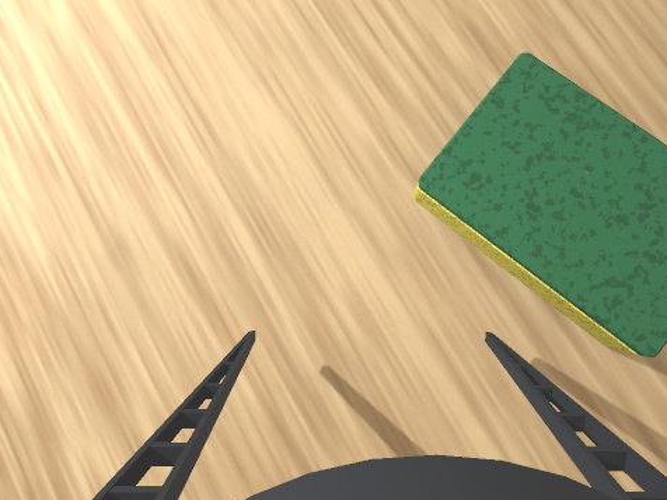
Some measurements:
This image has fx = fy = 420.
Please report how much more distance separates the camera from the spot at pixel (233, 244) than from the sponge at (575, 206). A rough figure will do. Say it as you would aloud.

forty-three millimetres

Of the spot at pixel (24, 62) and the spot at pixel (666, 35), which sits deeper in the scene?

the spot at pixel (24, 62)

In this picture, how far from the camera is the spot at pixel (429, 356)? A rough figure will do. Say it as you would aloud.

one hundred ninety-five millimetres

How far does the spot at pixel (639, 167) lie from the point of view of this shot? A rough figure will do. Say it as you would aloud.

one hundred sixty-six millimetres

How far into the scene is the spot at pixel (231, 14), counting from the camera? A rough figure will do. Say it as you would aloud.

two hundred twenty-four millimetres

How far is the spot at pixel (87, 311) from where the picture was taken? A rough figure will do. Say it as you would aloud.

two hundred thirteen millimetres

